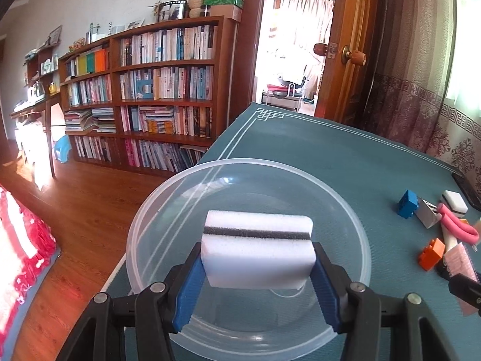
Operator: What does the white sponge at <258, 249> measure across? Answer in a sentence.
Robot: That'd be about 0.058 m.
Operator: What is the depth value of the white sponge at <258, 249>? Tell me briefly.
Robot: 0.098 m or so.
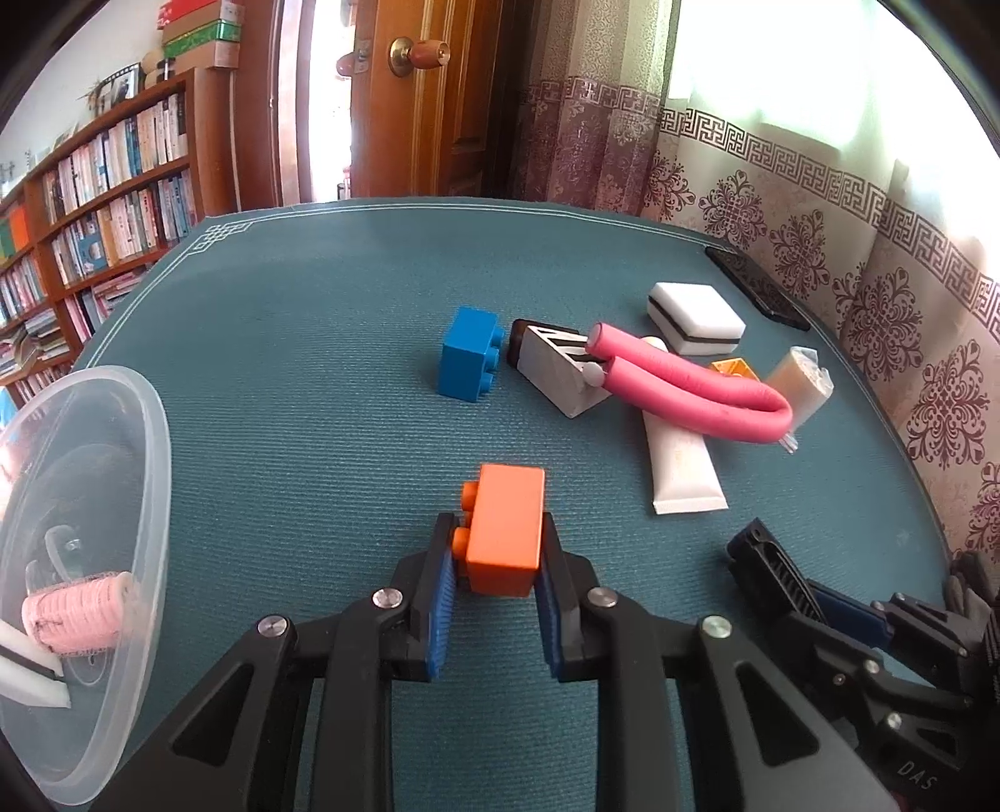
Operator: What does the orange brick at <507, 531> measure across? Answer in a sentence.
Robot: That'd be about 0.019 m.
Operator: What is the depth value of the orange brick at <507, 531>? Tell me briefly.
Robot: 0.097 m or so.
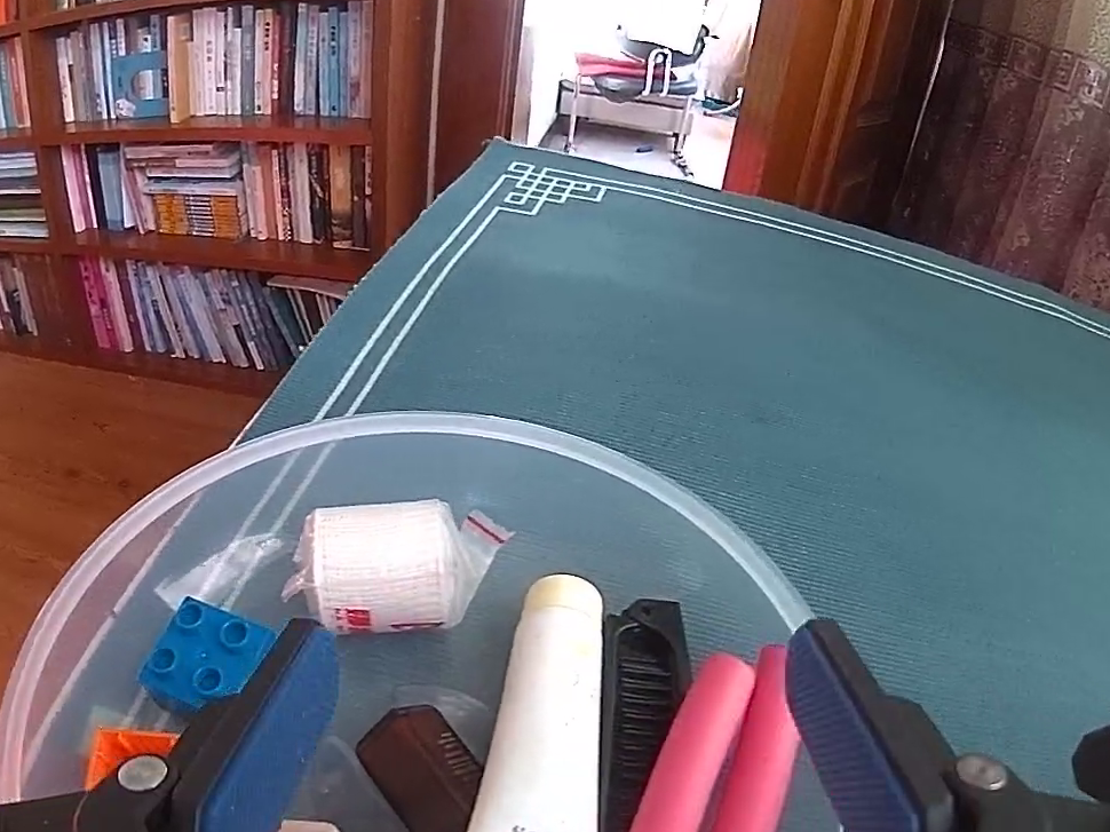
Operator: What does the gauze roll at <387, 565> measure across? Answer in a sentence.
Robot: That'd be about 0.036 m.
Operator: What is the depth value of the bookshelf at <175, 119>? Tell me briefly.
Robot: 1.052 m or so.
